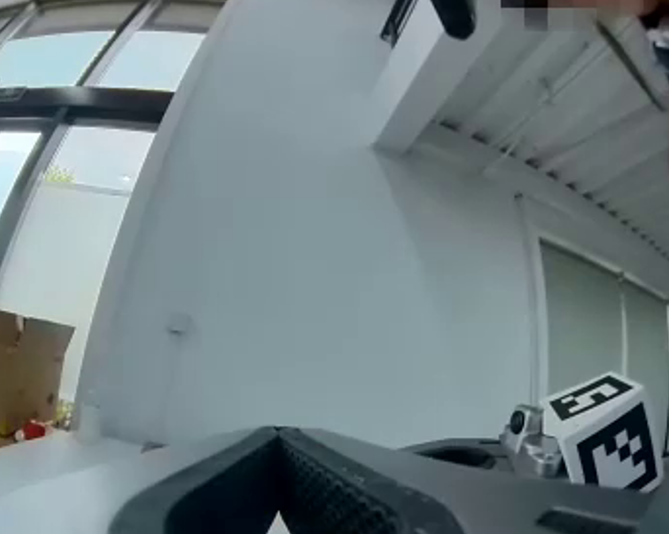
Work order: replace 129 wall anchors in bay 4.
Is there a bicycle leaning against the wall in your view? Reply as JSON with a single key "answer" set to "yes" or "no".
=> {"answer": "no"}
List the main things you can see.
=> gripper, marker cube, cardboard box, windows, white wall
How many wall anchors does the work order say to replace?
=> 129 wall anchors
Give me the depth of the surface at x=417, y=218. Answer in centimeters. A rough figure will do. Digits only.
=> 158
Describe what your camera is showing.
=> Dark gripper fingers and a cube with black-and-white markers are in front of a plain white wall, with tall windows and a cardboard box on the left.
